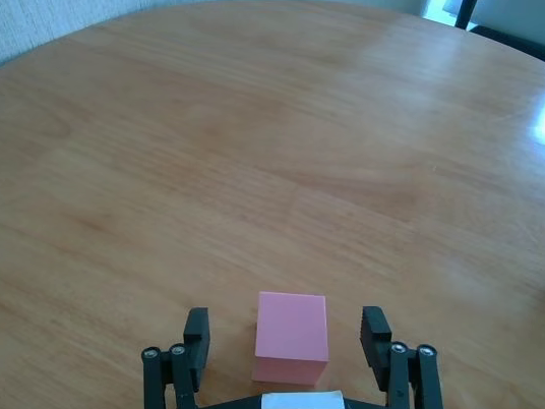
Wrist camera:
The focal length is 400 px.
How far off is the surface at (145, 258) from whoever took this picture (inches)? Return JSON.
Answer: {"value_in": 8.7}
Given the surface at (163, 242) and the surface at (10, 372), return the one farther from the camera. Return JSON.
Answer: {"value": "surface at (163, 242)"}
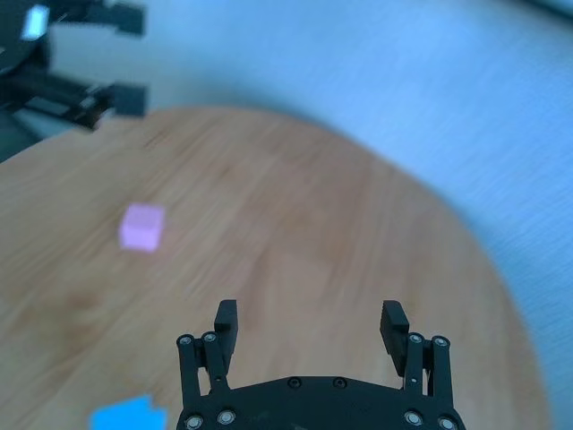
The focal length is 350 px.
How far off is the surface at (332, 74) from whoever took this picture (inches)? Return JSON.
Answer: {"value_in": 20.3}
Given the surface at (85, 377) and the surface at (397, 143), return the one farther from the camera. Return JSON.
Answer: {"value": "surface at (397, 143)"}
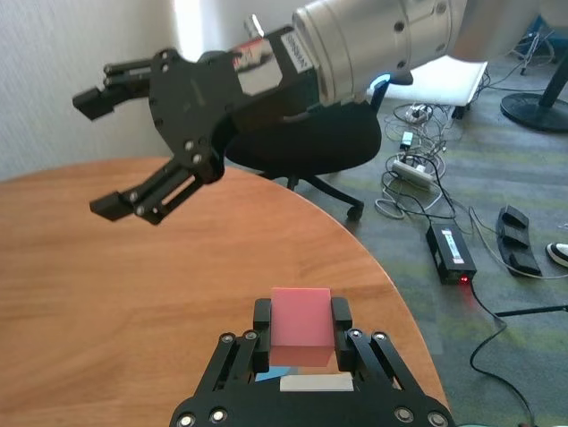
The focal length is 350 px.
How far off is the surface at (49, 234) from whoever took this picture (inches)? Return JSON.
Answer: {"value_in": 14.4}
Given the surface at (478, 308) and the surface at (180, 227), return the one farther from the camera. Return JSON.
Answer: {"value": "surface at (478, 308)"}
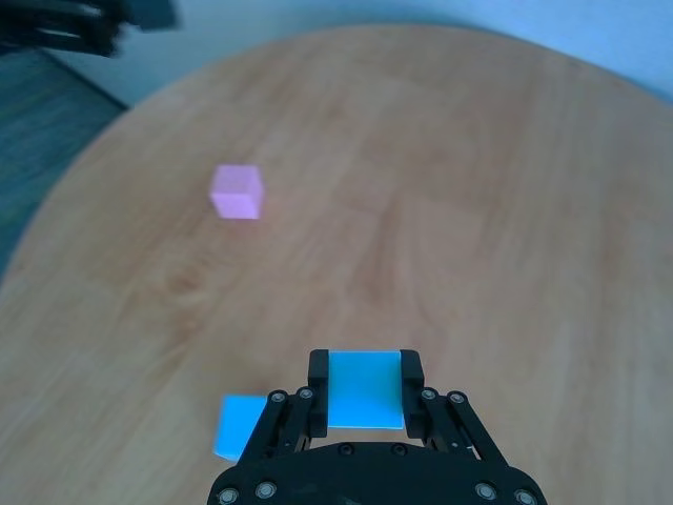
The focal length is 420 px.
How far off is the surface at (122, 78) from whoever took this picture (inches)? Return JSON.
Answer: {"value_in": 49.8}
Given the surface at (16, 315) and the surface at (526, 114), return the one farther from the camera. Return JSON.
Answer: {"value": "surface at (526, 114)"}
